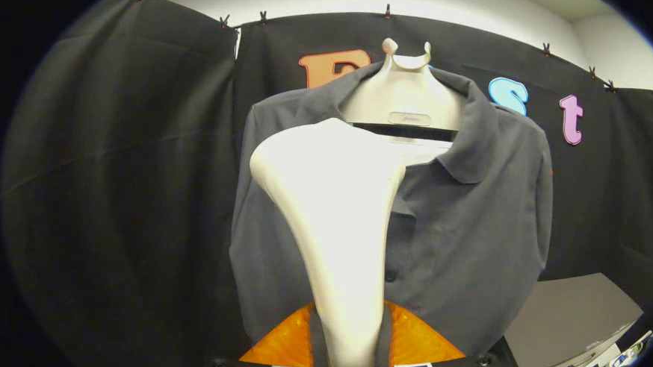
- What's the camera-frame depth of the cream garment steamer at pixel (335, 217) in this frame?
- 11.7 cm
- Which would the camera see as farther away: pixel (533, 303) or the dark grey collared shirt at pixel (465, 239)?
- pixel (533, 303)
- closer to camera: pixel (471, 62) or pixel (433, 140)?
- pixel (433, 140)
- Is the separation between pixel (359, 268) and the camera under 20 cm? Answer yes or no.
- yes
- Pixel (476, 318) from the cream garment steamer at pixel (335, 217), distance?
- 30.7 cm
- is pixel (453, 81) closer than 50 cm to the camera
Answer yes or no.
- yes
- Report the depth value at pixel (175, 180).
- 67.3 cm
